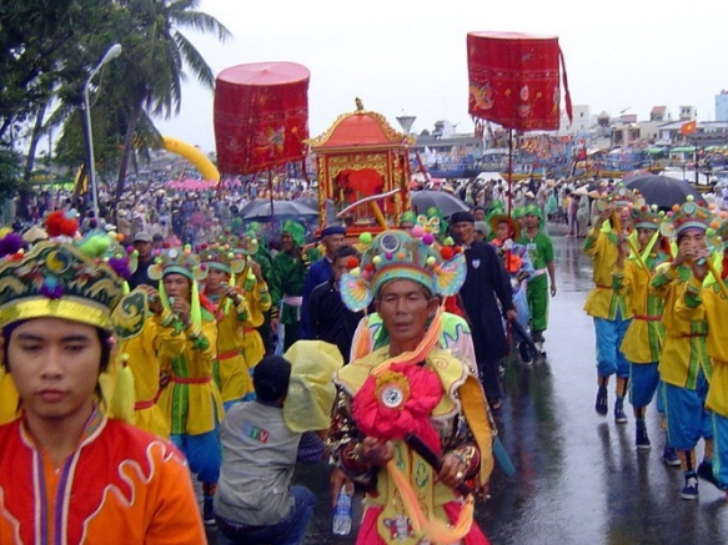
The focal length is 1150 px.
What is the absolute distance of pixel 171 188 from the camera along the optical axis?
182ft

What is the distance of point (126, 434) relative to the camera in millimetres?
2994

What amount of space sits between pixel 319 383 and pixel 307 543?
155 cm

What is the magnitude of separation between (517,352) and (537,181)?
31766 millimetres

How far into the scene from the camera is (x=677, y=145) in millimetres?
74650

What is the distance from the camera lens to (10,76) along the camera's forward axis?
70.0ft

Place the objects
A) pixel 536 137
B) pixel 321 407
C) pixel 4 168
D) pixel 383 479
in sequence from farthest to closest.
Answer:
pixel 4 168, pixel 536 137, pixel 321 407, pixel 383 479

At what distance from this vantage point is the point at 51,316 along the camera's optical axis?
2.90 meters

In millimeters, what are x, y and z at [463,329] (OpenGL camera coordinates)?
(414, -238, -4729)

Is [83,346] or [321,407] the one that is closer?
[83,346]

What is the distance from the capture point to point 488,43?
14.8 meters

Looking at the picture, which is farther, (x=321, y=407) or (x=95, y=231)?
(x=321, y=407)

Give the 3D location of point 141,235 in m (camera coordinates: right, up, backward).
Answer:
(-2.17, 0.37, -11.28)

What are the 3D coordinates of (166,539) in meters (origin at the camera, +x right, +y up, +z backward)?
(-0.49, -0.67, -2.88)

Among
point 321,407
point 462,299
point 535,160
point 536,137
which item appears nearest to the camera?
point 321,407

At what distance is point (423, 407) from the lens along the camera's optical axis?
426 centimetres

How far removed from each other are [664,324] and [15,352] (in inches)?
248

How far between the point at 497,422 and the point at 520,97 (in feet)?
18.8

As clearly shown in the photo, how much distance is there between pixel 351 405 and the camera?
14.7ft

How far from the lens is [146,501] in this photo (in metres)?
2.89

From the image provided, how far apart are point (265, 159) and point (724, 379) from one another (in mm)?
10626

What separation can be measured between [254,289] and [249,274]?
6.0 inches

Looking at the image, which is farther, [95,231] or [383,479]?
[383,479]
